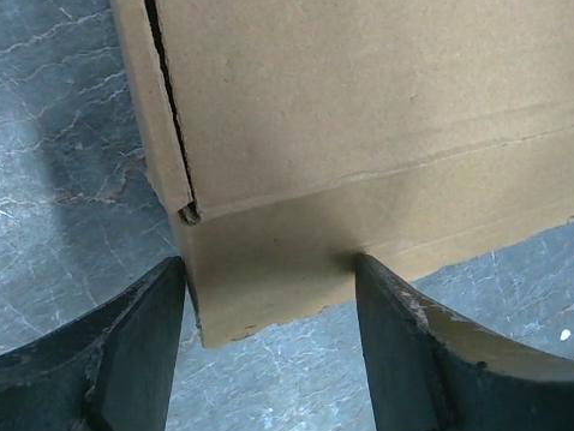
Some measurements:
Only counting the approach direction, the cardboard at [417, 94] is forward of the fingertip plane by 1 inch.
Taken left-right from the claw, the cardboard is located 2 inches to the right.
